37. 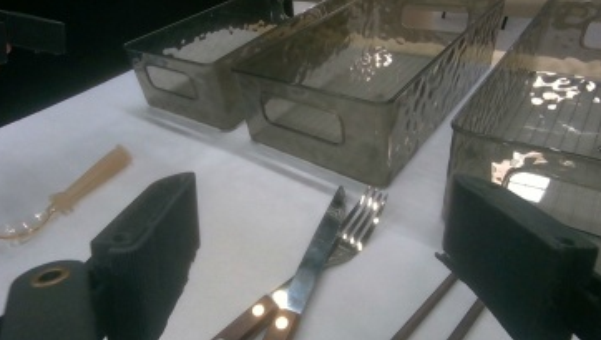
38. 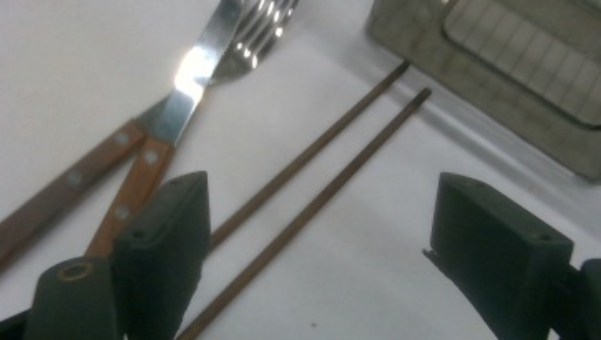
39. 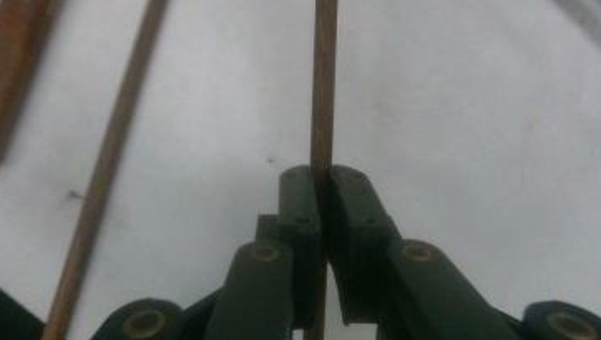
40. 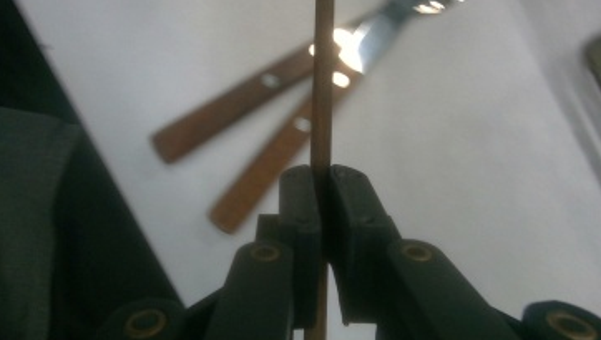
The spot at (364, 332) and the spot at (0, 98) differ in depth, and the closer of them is the spot at (364, 332).
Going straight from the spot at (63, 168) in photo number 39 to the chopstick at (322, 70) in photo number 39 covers 4.0 inches.
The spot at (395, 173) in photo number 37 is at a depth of 11.4 inches.
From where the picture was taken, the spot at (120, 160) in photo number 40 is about 6.6 inches away.
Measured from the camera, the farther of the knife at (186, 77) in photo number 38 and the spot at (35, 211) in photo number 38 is the knife at (186, 77) in photo number 38.
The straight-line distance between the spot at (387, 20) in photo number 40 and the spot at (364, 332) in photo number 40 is 6.1 inches.
